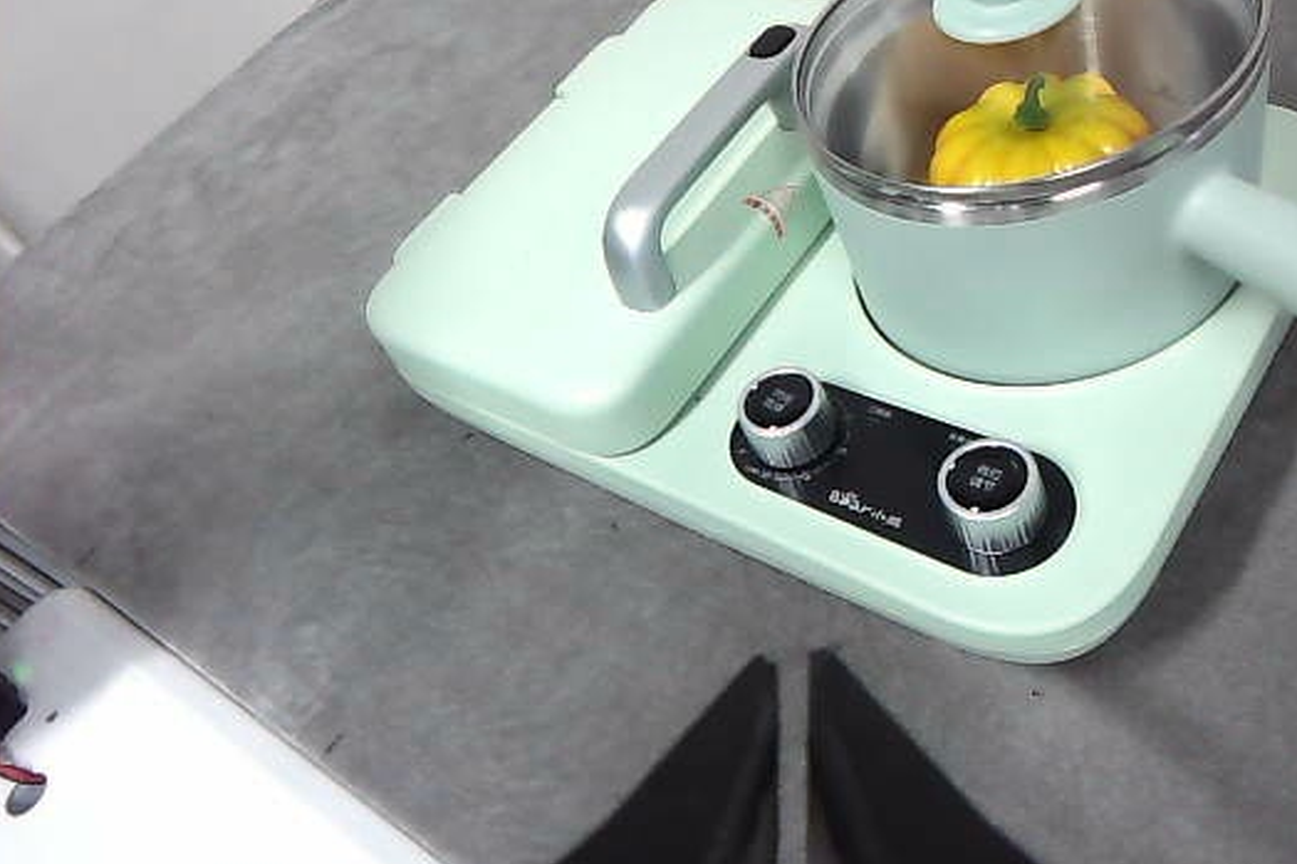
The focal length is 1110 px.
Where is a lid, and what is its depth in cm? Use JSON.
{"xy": [1167, 18], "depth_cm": 36.8}
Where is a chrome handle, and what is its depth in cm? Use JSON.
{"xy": [758, 80], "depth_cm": 44.3}
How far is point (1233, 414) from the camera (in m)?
0.382
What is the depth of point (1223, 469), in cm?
41.8
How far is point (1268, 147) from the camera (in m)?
0.434
